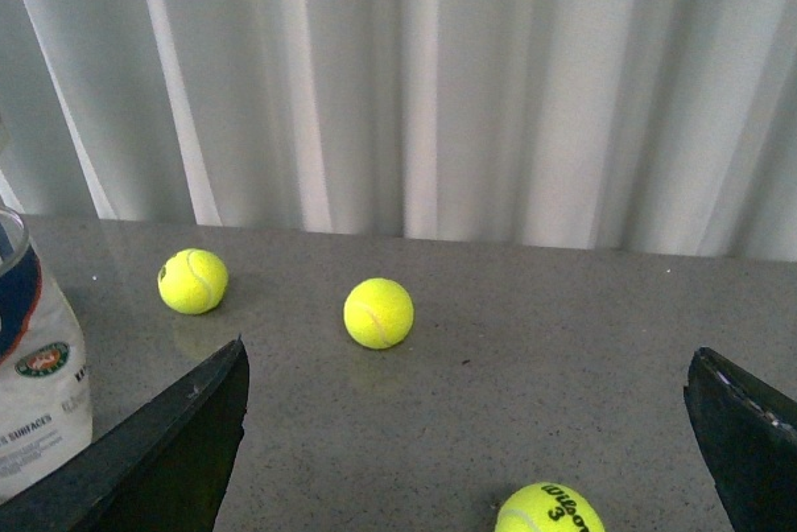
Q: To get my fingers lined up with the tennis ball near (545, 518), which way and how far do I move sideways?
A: 6.9 centimetres right
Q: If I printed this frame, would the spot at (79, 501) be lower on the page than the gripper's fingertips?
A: yes
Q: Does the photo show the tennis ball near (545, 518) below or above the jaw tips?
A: below
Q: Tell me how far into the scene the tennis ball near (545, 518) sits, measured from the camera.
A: around 31.1 centimetres
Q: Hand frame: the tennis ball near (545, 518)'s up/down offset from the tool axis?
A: 22.8 centimetres down
